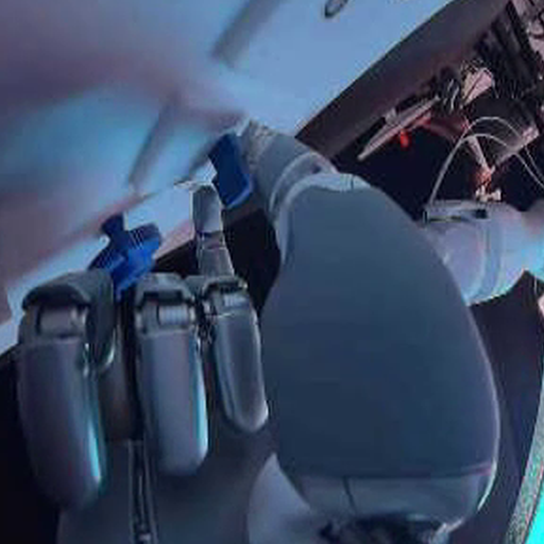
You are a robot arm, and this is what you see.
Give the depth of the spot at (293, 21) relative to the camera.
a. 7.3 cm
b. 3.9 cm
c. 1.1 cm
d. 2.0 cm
a

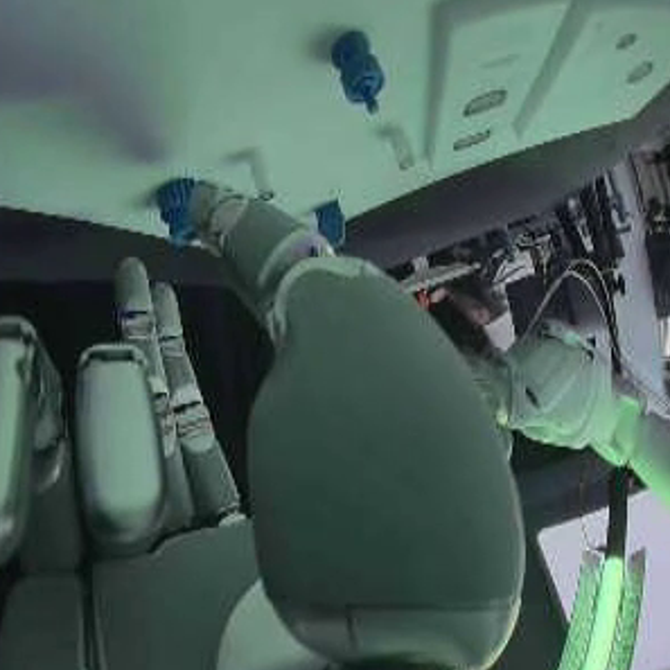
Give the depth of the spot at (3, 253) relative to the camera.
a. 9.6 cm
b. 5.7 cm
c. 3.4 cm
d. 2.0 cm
a

